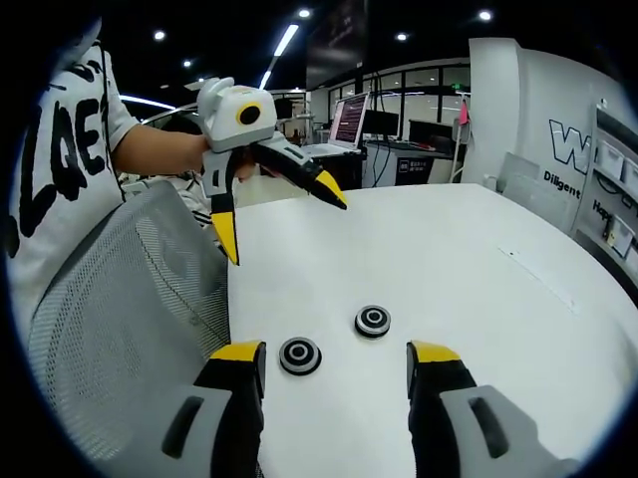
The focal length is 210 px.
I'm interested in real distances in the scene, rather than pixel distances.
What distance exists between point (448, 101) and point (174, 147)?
400.0 centimetres

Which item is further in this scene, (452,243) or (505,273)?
(452,243)

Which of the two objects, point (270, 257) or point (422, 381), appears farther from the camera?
point (270, 257)

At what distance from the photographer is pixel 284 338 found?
235mm

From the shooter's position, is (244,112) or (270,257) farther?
(270,257)

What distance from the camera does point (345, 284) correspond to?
31.6 cm

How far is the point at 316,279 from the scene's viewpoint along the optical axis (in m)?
0.327

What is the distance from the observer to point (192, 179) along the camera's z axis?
0.662 meters

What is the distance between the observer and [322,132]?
4.354 metres

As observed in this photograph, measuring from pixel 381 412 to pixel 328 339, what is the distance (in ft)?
0.360

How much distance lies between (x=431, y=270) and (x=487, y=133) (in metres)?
2.512

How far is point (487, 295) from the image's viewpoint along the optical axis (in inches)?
10.91

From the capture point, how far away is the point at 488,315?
24.3 centimetres

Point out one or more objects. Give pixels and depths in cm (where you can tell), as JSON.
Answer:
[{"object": "grey mesh chair", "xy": [130, 319]}, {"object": "wheels", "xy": [300, 356], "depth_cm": 19.6}]

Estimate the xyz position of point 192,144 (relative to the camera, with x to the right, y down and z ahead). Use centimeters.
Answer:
(-18.0, -13.3, 21.4)

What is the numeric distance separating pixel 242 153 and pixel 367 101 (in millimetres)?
648

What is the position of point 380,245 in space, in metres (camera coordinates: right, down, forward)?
(0.101, 0.001, 0.408)

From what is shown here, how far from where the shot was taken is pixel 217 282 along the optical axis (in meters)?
0.318
